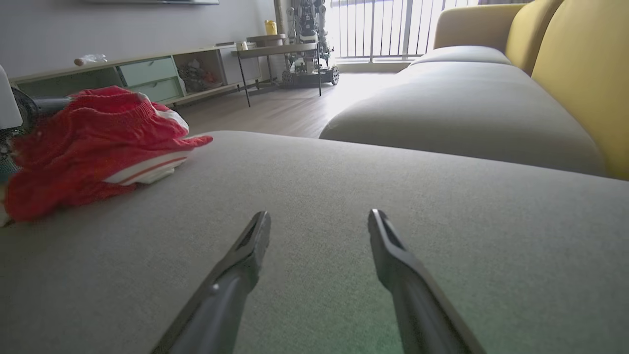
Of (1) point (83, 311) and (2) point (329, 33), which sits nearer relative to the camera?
(1) point (83, 311)

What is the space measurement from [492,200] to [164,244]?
0.299 m

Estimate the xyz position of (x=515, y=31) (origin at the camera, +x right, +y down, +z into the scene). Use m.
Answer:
(1.419, -1.169, 1.634)

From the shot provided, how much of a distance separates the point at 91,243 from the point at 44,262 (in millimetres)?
44

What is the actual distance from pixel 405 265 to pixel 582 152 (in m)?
0.573

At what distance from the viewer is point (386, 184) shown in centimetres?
25.8

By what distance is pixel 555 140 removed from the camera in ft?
1.406

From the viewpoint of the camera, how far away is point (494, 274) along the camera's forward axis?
0.506 feet

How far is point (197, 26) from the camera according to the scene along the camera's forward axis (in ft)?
8.019

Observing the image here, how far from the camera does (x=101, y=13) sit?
175.6 cm

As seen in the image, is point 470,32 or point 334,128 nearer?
point 334,128

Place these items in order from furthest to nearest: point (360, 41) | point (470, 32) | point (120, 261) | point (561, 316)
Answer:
point (360, 41)
point (470, 32)
point (120, 261)
point (561, 316)

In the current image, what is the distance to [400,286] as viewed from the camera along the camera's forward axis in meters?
0.074

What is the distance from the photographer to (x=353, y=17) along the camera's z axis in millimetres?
3522

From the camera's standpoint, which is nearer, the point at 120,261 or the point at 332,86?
the point at 120,261

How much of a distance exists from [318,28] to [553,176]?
3.012m

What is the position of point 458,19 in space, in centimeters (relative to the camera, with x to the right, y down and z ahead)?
(132.1, -162.3, 215.3)

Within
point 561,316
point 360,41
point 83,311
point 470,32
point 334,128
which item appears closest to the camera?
point 561,316

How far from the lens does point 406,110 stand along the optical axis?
0.563m

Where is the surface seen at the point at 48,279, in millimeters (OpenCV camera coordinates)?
(-231, 72, 199)

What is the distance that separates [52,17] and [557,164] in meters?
2.762

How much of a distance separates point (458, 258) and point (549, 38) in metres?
1.382

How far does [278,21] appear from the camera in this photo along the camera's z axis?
310.8 centimetres
